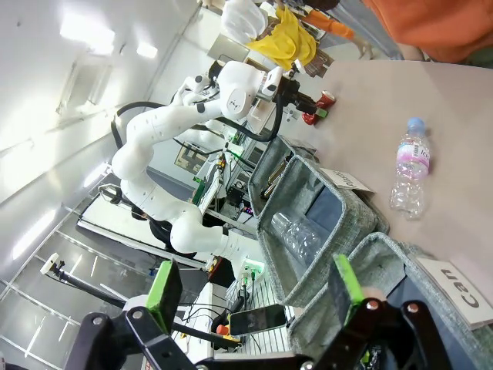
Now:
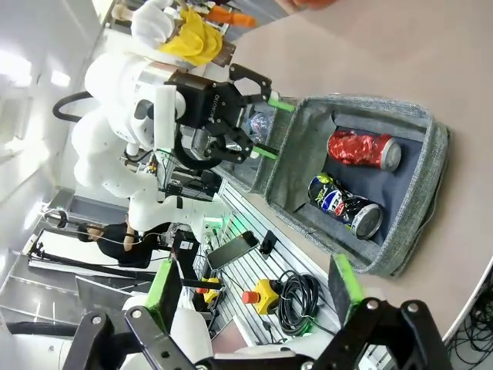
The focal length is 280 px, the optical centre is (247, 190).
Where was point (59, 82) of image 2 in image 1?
[145, 53]
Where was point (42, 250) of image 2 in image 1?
[62, 269]
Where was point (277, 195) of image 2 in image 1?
[306, 328]
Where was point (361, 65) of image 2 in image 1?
[468, 197]
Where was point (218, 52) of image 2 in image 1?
[310, 60]
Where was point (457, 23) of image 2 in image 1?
out of view
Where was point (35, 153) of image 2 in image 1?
[107, 118]
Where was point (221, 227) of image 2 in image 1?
[260, 274]
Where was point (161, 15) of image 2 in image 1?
[254, 9]
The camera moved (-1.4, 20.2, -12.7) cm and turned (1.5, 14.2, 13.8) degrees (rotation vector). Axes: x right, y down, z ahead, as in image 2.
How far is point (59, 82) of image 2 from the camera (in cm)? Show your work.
Same point in image 1: (145, 53)
Lens distortion: too large to triangulate
Estimated depth ≈ 355.0 cm
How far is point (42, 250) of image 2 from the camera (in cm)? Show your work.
Same point in image 1: (62, 269)
Lens distortion: too large to triangulate
Estimated depth ≈ 61.8 cm
